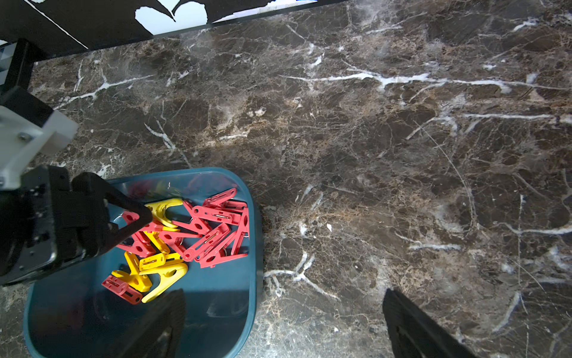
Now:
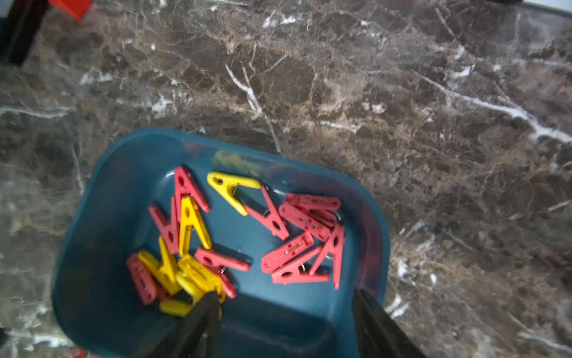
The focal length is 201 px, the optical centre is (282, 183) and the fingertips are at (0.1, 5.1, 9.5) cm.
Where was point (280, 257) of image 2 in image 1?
[199, 247]
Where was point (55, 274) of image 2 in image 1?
[26, 318]
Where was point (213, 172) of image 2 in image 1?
[147, 204]
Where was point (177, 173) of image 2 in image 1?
[125, 214]
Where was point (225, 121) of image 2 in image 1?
[150, 164]
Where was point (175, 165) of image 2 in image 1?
[120, 209]
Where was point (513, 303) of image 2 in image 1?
[397, 224]
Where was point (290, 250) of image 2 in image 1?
[207, 240]
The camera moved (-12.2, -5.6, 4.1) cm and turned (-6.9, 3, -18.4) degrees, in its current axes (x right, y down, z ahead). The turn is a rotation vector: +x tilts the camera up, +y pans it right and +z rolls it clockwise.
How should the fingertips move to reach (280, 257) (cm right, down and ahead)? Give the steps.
Same point in image 1: (199, 247)
Lens distortion: small
With the camera's turn undone = (199, 247) rotated by (6.9, -3, 18.4) degrees = (176, 192)
Disparity in x = 176 - 280 = -104 px
Pixels from centre = 176 - 282 = -106 px
Depth = (focal length * move right - pixels from centre * move ahead) / disparity = (201 * (-12.2) - (-106) * 4.1) / (-104) = (-2452.2 - (-434.6)) / (-104) = -2017.6 / (-104) = 19.4 cm
Right of the camera ≈ -0.3 cm
Down from the camera ≈ 6.6 cm
Offset = (right, down, depth) - fingertips = (-0.3, 6.6, 19.4) - (0.1, 5.1, 9.5) = (-0.4, 1.5, 9.9) cm
If I closed now, would that point be between the fingertips? no
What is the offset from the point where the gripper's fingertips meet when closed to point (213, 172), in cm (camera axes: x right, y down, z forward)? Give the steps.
Same point in image 1: (147, 204)
Lens distortion: small
With the camera's turn undone = (147, 204) rotated by (6.9, -3, 18.4) degrees = (134, 133)
Disparity in x = 134 - 213 = -79 px
Pixels from centre = 134 - 282 = -148 px
Depth = (focal length * move right - pixels from centre * move ahead) / disparity = (201 * (-12.2) - (-148) * 4.1) / (-79) = (-2452.2 - (-606.8)) / (-79) = -1845.4 / (-79) = 23.4 cm
Right of the camera = (x - centre x) * depth / focal length = (213 - 282) * 23.4 / 201 = -8.0 cm
Down from the camera = (y - centre y) * depth / focal length = (172 - 183) * 23.4 / 201 = -1.3 cm
Offset = (right, down, depth) - fingertips = (-8.0, -1.3, 23.4) - (0.1, 5.1, 9.5) = (-8.1, -6.4, 13.9) cm
If I closed now, would that point be between the fingertips? no
